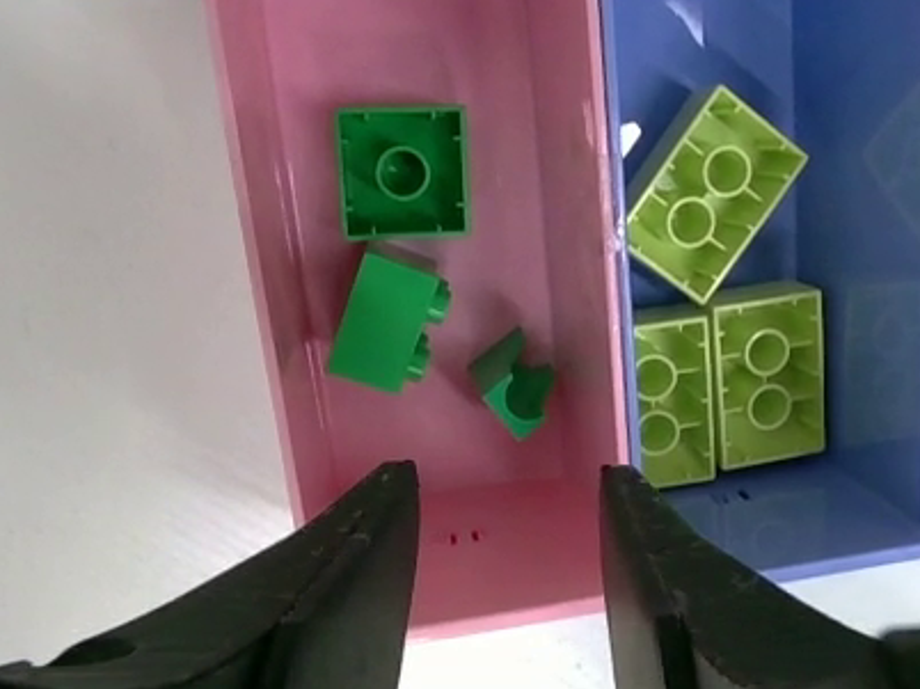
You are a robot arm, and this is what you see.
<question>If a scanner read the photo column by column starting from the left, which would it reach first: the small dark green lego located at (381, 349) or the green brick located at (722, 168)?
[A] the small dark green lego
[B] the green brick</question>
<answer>A</answer>
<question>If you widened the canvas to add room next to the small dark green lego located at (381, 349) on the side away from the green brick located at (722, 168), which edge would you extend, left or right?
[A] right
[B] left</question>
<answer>B</answer>
